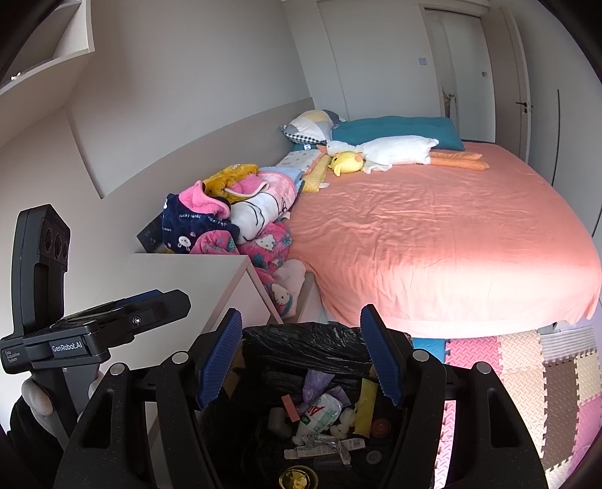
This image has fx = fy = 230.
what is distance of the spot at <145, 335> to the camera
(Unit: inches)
13 in
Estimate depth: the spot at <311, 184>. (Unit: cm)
125 cm
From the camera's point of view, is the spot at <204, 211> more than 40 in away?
No
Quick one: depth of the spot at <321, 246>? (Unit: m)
0.86 m
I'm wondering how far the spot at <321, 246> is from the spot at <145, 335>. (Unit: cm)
66 cm
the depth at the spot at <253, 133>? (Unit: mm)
1274 mm
